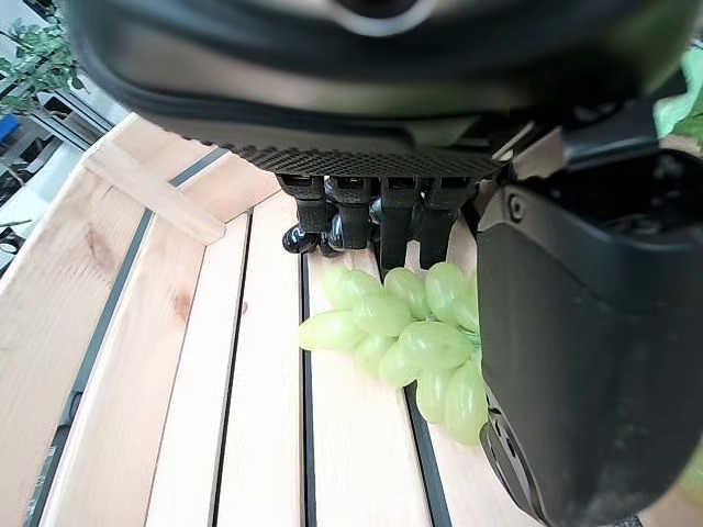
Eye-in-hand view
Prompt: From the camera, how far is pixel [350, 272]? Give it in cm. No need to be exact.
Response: 20

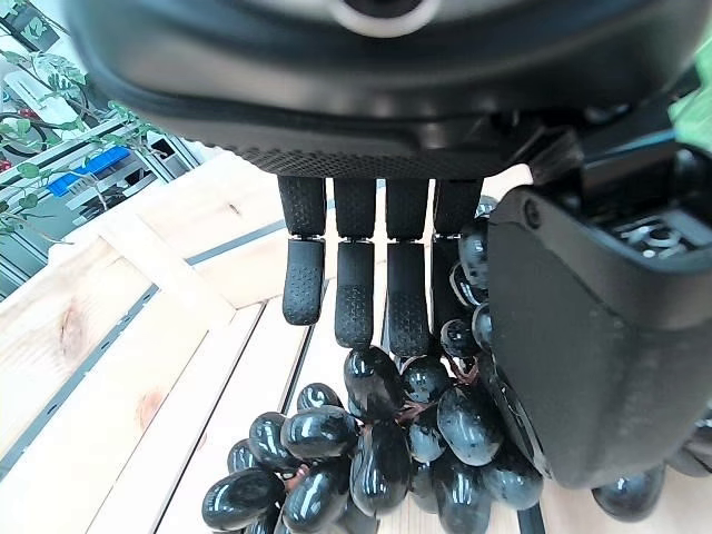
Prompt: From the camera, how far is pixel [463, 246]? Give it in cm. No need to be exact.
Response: 11

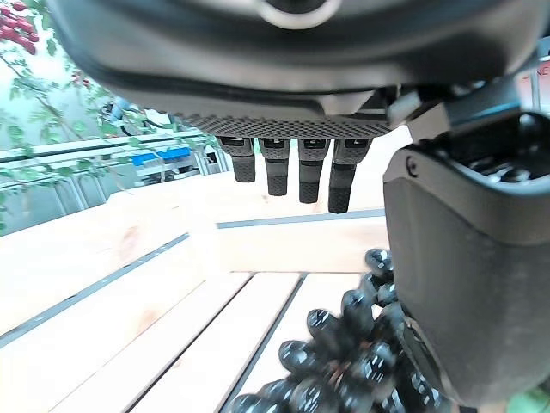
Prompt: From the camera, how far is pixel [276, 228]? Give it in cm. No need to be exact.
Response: 32

